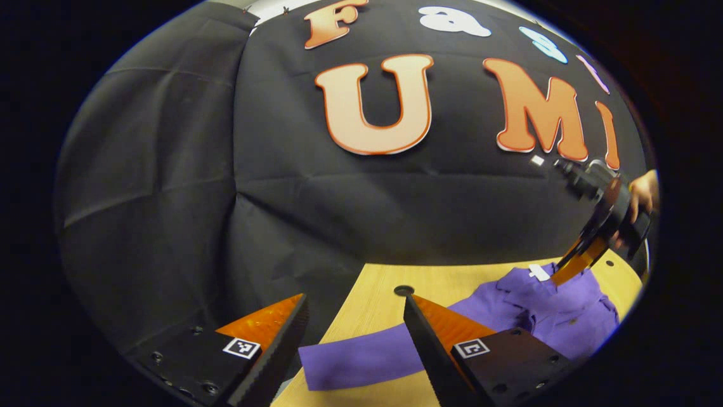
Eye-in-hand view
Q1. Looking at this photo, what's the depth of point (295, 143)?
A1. 56.4 centimetres

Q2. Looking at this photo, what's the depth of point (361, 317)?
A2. 39.8 centimetres

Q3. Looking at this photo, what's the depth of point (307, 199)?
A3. 60.5 centimetres

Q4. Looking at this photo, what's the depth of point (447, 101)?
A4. 44.1 centimetres

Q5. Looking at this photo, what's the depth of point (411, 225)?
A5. 56.9 centimetres

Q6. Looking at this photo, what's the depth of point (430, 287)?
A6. 48.7 centimetres

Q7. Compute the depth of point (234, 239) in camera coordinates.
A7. 56.9 centimetres

